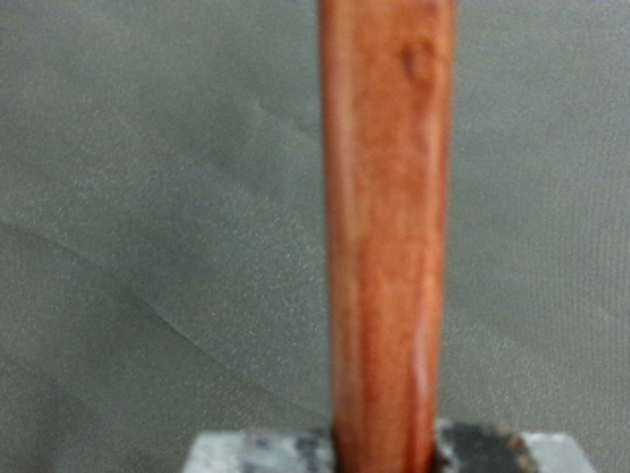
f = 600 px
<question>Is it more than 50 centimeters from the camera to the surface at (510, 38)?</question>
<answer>nope</answer>
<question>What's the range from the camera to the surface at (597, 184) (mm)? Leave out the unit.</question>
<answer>274</answer>
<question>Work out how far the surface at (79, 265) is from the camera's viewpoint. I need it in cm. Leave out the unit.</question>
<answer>34.6</answer>
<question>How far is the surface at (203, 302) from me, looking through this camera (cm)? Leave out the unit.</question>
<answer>33.3</answer>
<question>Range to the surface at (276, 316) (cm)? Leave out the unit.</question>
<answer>32.5</answer>
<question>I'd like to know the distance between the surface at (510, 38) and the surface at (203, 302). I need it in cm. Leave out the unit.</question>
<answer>20.4</answer>
